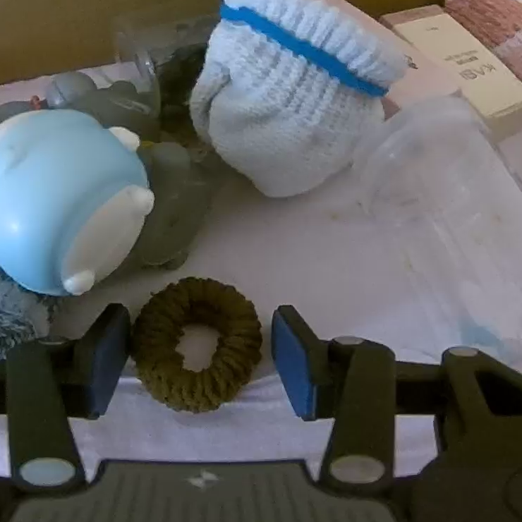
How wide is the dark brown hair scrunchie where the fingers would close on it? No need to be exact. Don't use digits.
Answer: four centimetres
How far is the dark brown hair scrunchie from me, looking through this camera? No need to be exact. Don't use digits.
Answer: fifteen centimetres
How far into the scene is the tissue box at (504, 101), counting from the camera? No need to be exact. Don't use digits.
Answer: twenty centimetres
